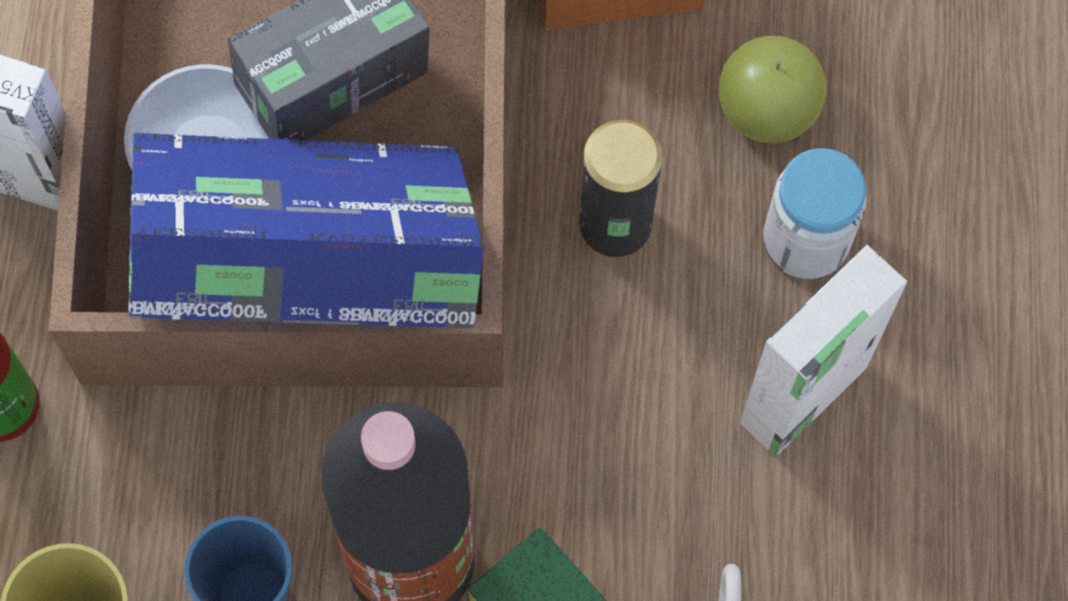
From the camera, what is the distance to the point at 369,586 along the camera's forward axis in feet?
4.919

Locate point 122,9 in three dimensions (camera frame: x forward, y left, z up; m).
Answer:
(1.719, 0.308, 0.217)

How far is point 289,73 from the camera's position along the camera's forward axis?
5.217 ft

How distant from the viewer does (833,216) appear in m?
1.573

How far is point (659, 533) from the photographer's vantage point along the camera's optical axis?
5.262ft

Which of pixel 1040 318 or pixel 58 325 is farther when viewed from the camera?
pixel 1040 318

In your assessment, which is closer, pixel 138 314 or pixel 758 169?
pixel 138 314

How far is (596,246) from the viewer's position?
5.444 ft

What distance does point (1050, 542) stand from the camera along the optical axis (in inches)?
63.14

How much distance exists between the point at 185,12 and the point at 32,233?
20.5cm

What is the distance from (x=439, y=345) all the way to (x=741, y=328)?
23.8cm

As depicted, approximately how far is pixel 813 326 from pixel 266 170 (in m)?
0.386

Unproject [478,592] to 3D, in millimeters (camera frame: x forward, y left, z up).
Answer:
(1561, 38, -198)

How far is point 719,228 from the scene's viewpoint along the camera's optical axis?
1680 millimetres

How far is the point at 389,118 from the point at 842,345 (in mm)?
423

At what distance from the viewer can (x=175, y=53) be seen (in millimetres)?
1720

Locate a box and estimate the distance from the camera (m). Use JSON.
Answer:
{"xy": [326, 61], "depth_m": 1.595}

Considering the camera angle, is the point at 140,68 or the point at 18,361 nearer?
the point at 18,361
